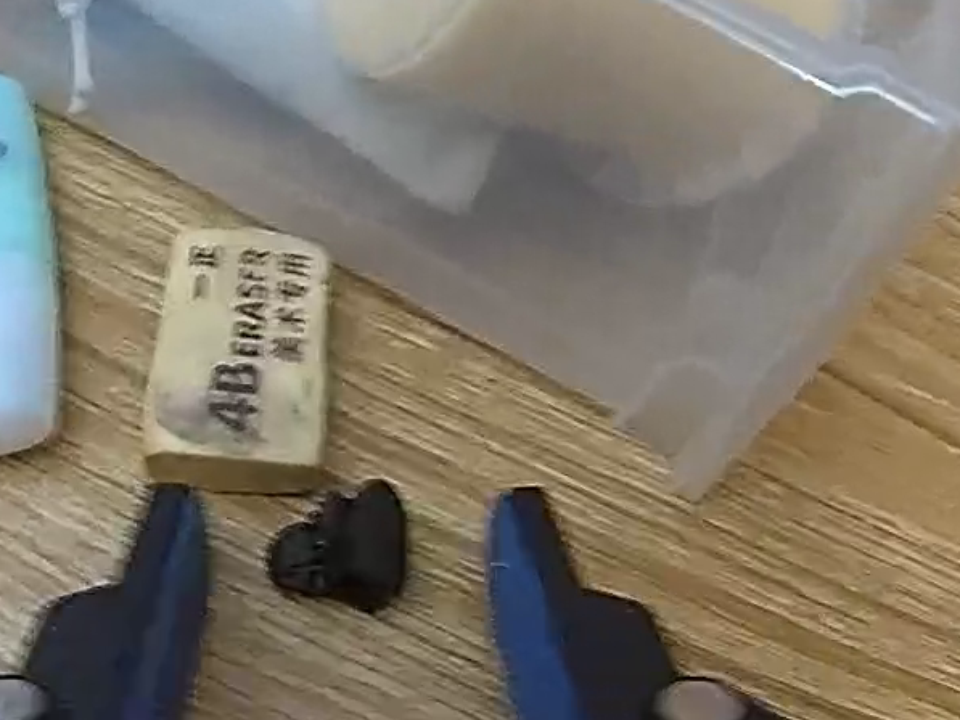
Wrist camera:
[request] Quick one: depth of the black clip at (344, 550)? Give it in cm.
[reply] The camera is 12.2 cm from the black clip at (344, 550).
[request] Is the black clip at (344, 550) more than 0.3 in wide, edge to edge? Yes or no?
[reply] Yes.
